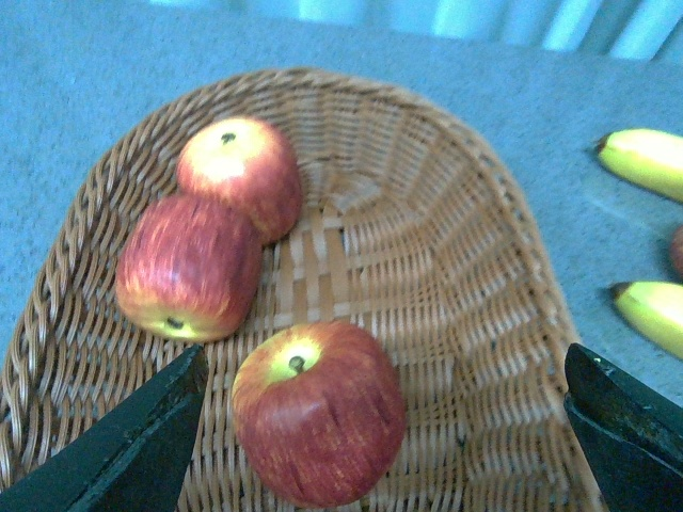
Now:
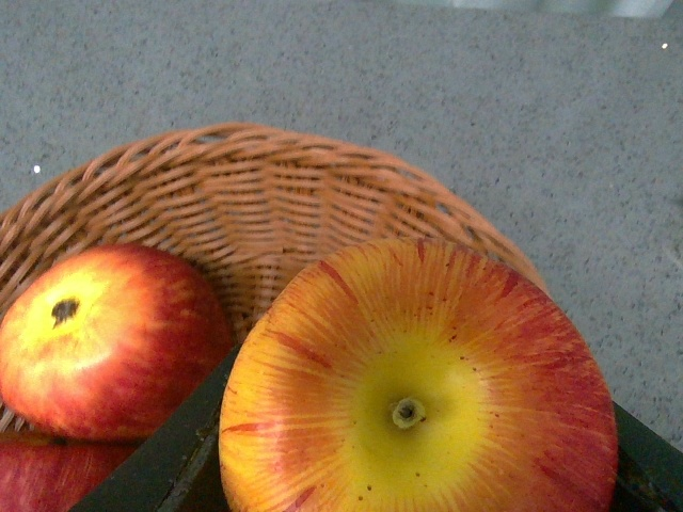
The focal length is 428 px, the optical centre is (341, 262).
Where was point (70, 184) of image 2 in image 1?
[209, 91]
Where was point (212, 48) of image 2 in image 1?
[265, 48]
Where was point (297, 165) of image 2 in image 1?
[348, 92]
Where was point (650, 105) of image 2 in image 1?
[567, 100]
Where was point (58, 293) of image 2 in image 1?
[222, 129]
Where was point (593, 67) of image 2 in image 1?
[530, 76]
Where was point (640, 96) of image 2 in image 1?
[561, 95]
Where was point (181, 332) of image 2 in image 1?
[289, 160]
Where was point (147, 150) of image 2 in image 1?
[254, 78]
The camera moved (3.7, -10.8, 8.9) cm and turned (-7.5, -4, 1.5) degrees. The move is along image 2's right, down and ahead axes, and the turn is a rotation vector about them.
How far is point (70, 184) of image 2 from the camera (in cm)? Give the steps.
In image 1: (209, 91)
Lens distortion: small
Corrected for the turn = (209, 91) rotated by (7.5, 4, -1.5) degrees = (229, 30)
Parallax in x = 229 − 70 = 159 px
Pixels from centre = 229 − 341 = -112 px
Depth = (focal length × move right − pixels from centre × move ahead) ÷ parallax = (428 × 3.7 − (-112) × 8.9) ÷ 159 = (1583.6 − (-996.8)) ÷ 159 = 2580.4 ÷ 159 = 16.2 cm
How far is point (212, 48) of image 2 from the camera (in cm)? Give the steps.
In image 1: (265, 48)
Lens distortion: small
Corrected for the turn = (265, 48) rotated by (7.5, 4, -1.5) degrees = (284, -23)
Parallax in x = 284 − 212 = 72 px
Pixels from centre = 284 − 341 = -57 px
Depth = (focal length × move right − pixels from centre × move ahead) ÷ parallax = (428 × 3.7 − (-57) × 8.9) ÷ 72 = (1583.6 − (-507.3)) ÷ 72 = 2090.9 ÷ 72 = 29.0 cm
